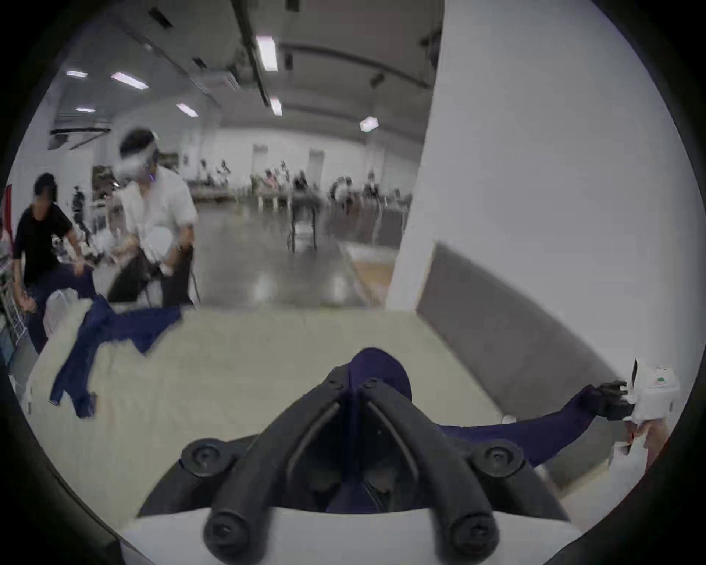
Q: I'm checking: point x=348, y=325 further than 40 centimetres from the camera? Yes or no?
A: yes
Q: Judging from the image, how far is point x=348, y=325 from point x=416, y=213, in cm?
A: 89.8
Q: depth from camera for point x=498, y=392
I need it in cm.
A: 57.6
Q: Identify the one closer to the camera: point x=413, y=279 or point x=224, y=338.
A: point x=224, y=338
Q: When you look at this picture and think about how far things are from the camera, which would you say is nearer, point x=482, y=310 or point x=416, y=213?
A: point x=482, y=310
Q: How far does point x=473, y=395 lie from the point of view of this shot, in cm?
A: 63.3
